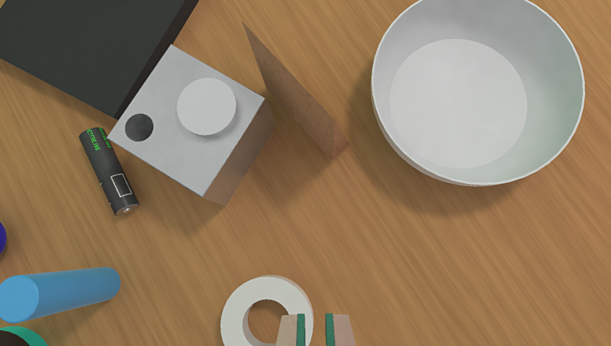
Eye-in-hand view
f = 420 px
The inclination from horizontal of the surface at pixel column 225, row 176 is 90°.
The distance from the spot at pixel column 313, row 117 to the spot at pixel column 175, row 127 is 8.5 cm.
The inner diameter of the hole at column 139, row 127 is 1.8 cm.
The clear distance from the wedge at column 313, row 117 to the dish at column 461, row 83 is 2.3 cm.
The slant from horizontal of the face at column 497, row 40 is 47°.
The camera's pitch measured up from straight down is 10°.
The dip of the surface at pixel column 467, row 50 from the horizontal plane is 0°.
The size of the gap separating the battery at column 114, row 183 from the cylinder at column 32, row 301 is 3.7 cm.
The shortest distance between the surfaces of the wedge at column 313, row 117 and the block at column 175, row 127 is 1.3 cm.
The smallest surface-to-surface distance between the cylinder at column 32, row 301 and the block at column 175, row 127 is 8.0 cm.
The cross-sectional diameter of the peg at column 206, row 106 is 3.6 cm.
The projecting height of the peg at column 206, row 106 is 0.7 cm.
